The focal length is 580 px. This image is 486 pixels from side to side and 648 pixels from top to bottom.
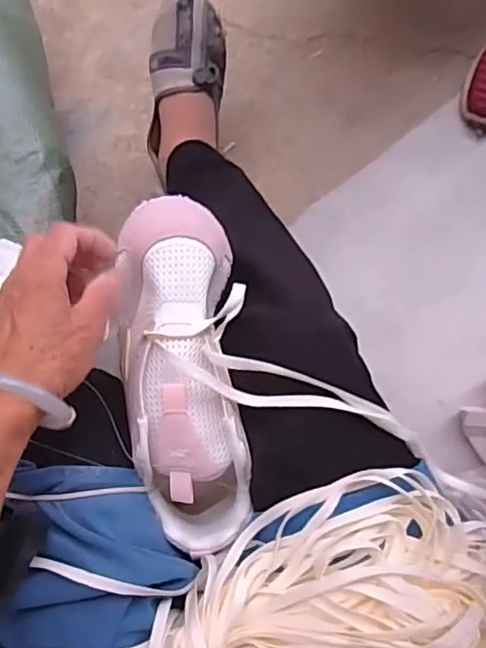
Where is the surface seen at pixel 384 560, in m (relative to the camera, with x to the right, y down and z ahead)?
(0.086, 0.149, 0.359)

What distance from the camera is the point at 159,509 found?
411 millimetres

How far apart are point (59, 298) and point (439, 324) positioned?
58.6 centimetres

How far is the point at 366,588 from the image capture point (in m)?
0.345

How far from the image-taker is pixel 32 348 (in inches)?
12.00

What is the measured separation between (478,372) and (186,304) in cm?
51.4

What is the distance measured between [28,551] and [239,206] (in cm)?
40.5

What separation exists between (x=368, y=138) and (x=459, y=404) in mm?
355

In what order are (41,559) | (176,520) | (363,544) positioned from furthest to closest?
1. (176,520)
2. (363,544)
3. (41,559)

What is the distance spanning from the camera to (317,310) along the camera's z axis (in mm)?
475

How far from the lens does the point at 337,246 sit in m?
0.807

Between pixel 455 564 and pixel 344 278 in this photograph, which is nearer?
pixel 455 564

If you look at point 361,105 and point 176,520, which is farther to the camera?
point 361,105

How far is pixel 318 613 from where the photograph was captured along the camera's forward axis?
35.0 centimetres

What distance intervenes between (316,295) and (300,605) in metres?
0.245

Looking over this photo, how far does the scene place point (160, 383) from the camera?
1.278ft

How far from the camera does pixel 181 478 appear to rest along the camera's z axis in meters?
0.390

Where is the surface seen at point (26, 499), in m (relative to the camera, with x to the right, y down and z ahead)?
(-0.146, 0.118, 0.356)

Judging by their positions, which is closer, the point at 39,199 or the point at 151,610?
the point at 151,610

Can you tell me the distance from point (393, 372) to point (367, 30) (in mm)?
437

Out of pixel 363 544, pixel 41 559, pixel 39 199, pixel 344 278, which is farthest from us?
pixel 344 278

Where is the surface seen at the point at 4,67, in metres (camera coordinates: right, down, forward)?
(-0.254, -0.260, 0.635)

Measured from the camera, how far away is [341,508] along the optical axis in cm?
37.4
